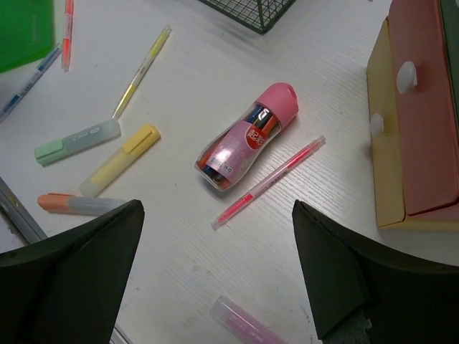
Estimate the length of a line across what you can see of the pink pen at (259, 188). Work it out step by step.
Physical span ≈ 15.5 cm
Edge pixels: (211, 226), (324, 137)
Span in the image = sqrt((324 - 211)^2 + (226 - 137)^2) = 144 px
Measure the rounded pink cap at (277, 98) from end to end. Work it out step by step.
Physical span ≈ 4.1 cm
Edge pixels: (267, 88), (295, 115)
Span in the image = sqrt((295 - 267)^2 + (115 - 88)^2) = 39 px
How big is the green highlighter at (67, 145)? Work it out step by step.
Physical span ≈ 11.7 cm
Edge pixels: (36, 158), (119, 125)
Span in the image = sqrt((119 - 36)^2 + (158 - 125)^2) = 89 px
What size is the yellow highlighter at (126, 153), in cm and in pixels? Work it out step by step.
Physical span ≈ 12.0 cm
Edge pixels: (82, 194), (155, 128)
Span in the image = sqrt((155 - 82)^2 + (194 - 128)^2) = 98 px
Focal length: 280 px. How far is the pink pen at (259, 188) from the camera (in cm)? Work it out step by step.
Distance from the camera = focal length * physical span / span in the image = 280 * 15.5 / 144 = 30.1 cm
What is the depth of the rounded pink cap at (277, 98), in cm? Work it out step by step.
Distance from the camera = focal length * physical span / span in the image = 280 * 4.1 / 39 = 29.4 cm
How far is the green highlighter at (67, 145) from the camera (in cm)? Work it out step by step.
Distance from the camera = focal length * physical span / span in the image = 280 * 11.7 / 89 = 36.8 cm
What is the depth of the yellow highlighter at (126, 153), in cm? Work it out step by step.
Distance from the camera = focal length * physical span / span in the image = 280 * 12.0 / 98 = 34.3 cm
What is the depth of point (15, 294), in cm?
6.1
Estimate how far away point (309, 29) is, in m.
0.349
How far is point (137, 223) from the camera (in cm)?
14.1
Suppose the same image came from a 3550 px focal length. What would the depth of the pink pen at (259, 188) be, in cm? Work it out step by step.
Distance from the camera = focal length * physical span / span in the image = 3550 * 15.5 / 144 = 382.1 cm
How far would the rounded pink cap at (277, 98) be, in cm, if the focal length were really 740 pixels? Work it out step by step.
Distance from the camera = focal length * physical span / span in the image = 740 * 4.1 / 39 = 77.8 cm
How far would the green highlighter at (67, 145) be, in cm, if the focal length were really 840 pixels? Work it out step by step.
Distance from the camera = focal length * physical span / span in the image = 840 * 11.7 / 89 = 110.4 cm
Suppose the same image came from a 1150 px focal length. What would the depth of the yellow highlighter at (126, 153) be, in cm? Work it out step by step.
Distance from the camera = focal length * physical span / span in the image = 1150 * 12.0 / 98 = 140.8 cm
